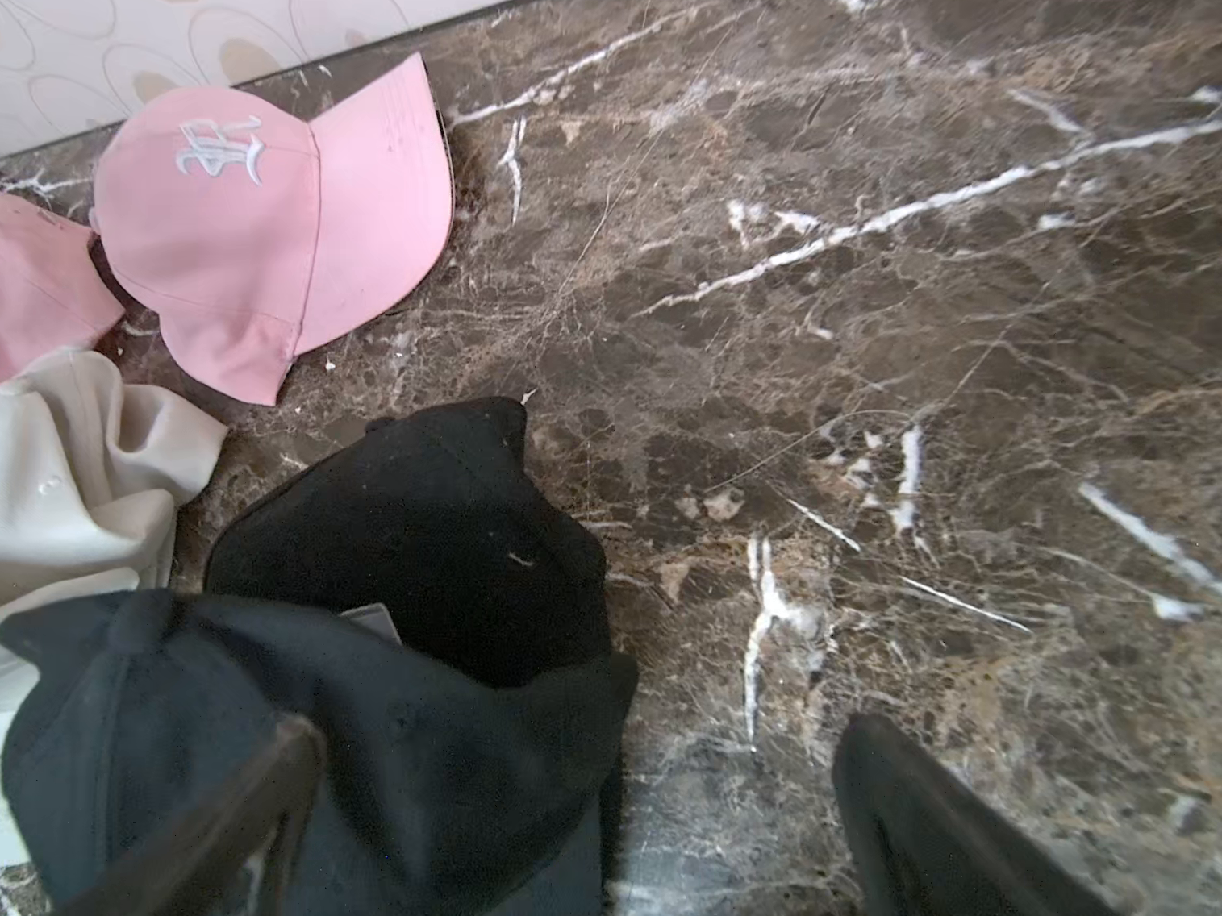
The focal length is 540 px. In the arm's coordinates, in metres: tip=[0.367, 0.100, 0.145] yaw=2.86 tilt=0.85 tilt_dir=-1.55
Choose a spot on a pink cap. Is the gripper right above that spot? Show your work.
Pink cap: pixel (264, 224)
Where the gripper would land: (692, 689)
Offset right in the image ≈ -0.213 m
Offset up in the image ≈ 0.218 m
Image right, in the arm's axes = (cos(yaw), sin(yaw)) = (cos(2.86), sin(2.86)) = (-0.961, 0.278)
Image up, in the arm's axes = (-sin(yaw), cos(yaw)) = (-0.278, -0.961)
Move = offset right × image right + offset up × image up = -0.213 × (-0.961, 0.278) + 0.218 × (-0.278, -0.961) = (0.144, -0.269) m
Goal = tip + move = (0.367, 0.100) + (0.144, -0.269) = (0.511, -0.169) m
Distance to move = √(0.144² + (-0.269)²) = 0.305 m
Lined up (within 0.02 m)? 0.305 ≥ 0.02, so no
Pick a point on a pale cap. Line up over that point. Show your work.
Pale cap: pixel (61, 458)
Where the gripper would land: (692, 689)
Offset right in the image ≈ -0.295 m
Offset up in the image ≈ 0.095 m
Image right, in the arm's axes = (cos(yaw), sin(yaw)) = (cos(2.86), sin(2.86)) = (-0.961, 0.278)
Image up, in the arm's axes = (-sin(yaw), cos(yaw)) = (-0.278, -0.961)
Move = offset right × image right + offset up × image up = -0.295 × (-0.961, 0.278) + 0.095 × (-0.278, -0.961) = (0.257, -0.173) m
Goal = tip + move = (0.367, 0.100) + (0.257, -0.173) = (0.624, -0.073) m
Distance to move = √(0.257² + (-0.173)²) = 0.310 m
Lined up already (within 0.02 m)? 0.310 ≥ 0.02, so no
